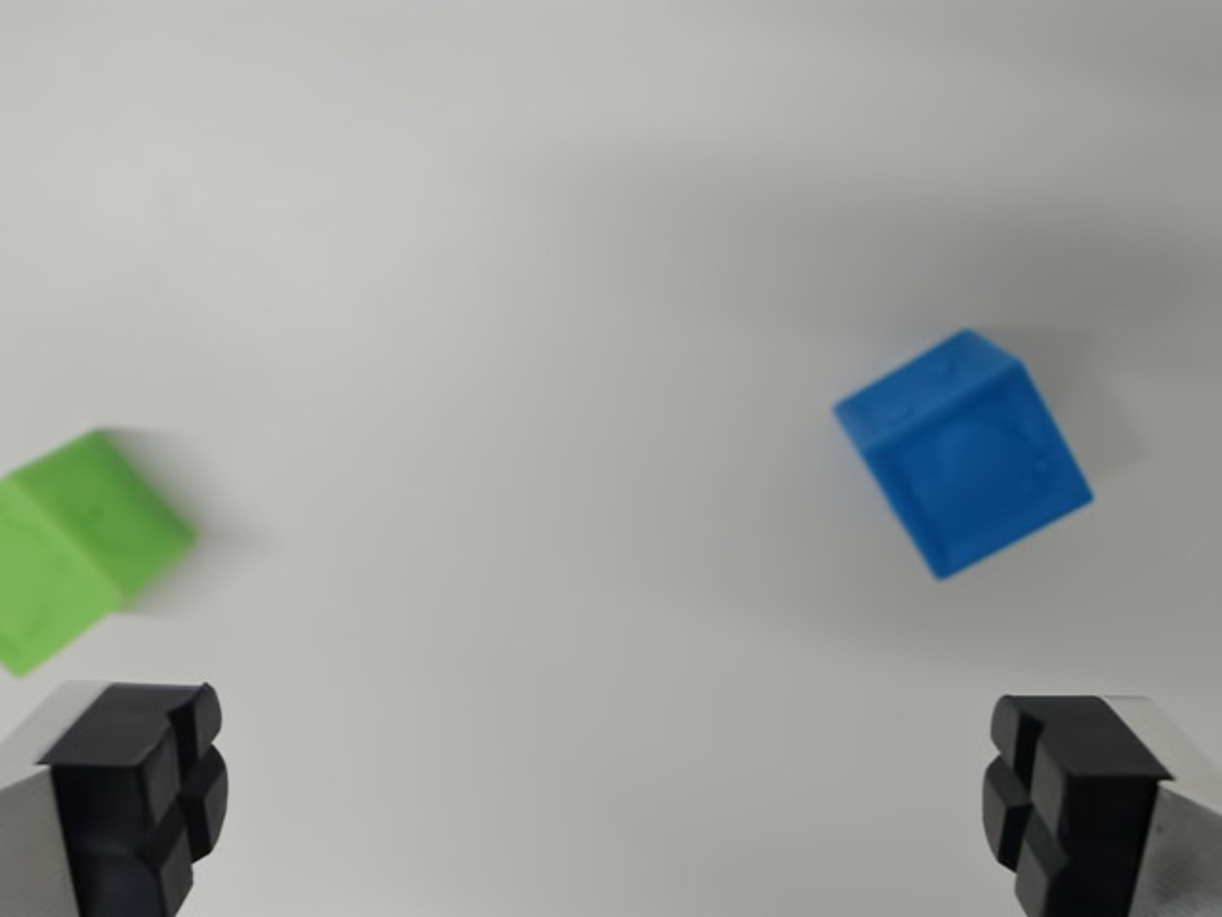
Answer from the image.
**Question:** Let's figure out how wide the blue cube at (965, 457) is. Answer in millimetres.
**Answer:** About 54 mm.

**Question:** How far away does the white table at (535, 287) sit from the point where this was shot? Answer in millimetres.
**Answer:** It's roughly 337 mm from the lens.

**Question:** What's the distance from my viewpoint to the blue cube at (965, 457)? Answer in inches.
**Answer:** Looks like 11.9 in.

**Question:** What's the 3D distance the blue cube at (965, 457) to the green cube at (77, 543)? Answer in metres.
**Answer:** The distance is about 0.286 m.

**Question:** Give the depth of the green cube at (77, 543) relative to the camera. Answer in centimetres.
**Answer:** The depth is 31.8 cm.

